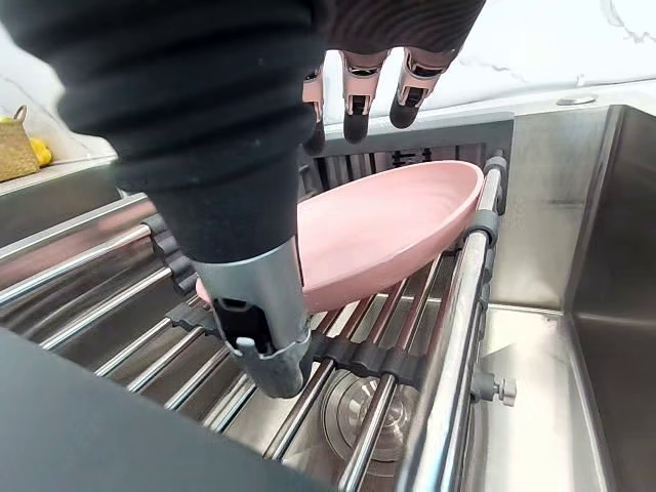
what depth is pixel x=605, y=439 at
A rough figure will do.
22 centimetres
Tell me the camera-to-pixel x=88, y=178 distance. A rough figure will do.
51 centimetres
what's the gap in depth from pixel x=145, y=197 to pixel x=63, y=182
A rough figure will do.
24 centimetres
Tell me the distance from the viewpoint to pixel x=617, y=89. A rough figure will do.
31 centimetres
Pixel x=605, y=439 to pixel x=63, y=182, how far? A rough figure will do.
71 centimetres
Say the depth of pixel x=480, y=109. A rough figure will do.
37 centimetres
